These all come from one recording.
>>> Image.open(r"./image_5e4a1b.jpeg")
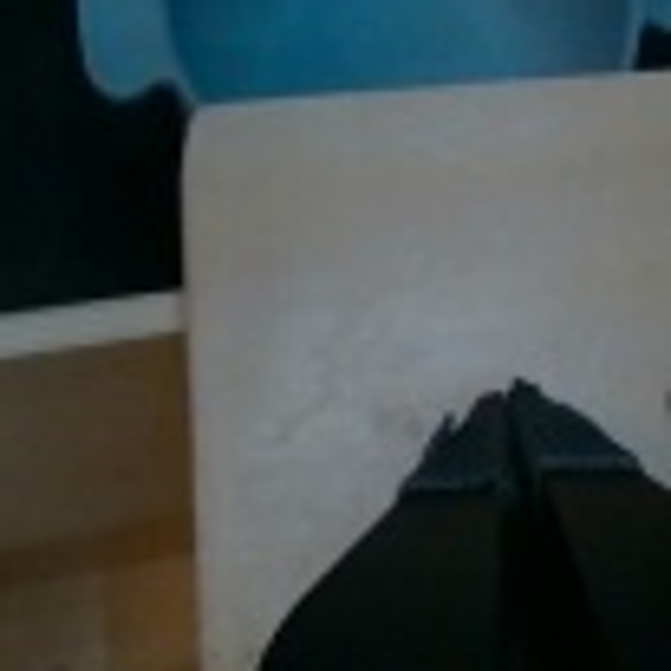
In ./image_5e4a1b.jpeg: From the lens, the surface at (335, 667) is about 8 centimeters away.
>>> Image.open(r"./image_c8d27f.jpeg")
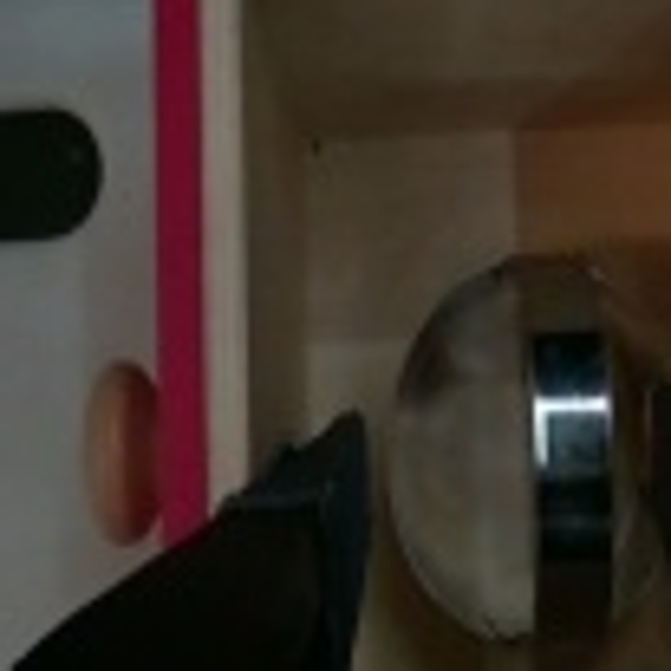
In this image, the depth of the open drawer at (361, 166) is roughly 22 centimeters.
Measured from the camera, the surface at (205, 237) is 13 centimeters away.
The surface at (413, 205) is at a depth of 22 centimeters.
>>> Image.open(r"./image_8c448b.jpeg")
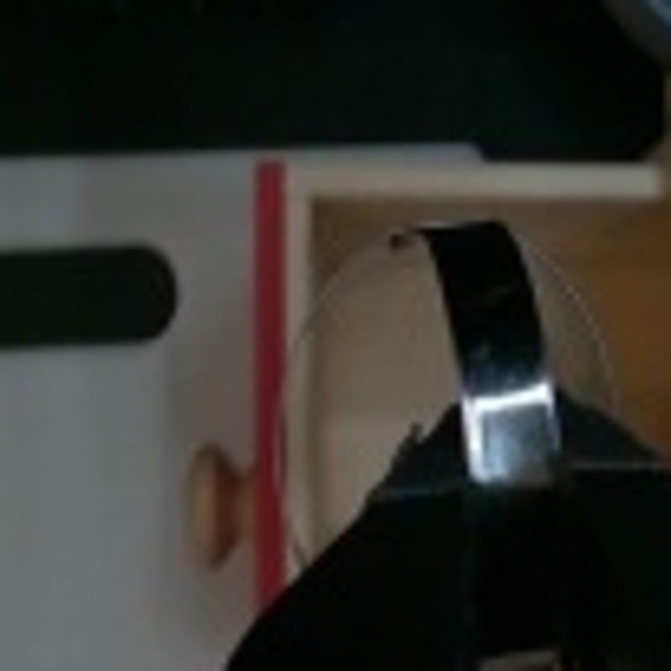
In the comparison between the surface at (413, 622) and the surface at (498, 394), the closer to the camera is the surface at (413, 622).
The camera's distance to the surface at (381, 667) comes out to 8 centimeters.
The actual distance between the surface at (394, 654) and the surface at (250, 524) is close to 22 centimeters.
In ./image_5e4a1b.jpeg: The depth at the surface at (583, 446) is 12 centimeters.
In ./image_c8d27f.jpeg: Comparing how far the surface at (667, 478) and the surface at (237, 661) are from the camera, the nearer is the surface at (237, 661).
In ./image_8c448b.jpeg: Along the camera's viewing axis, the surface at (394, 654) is 8 centimeters out.
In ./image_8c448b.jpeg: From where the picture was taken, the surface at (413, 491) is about 11 centimeters away.
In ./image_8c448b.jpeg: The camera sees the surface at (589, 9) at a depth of 33 centimeters.
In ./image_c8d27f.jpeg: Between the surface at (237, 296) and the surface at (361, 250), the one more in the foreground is the surface at (237, 296).
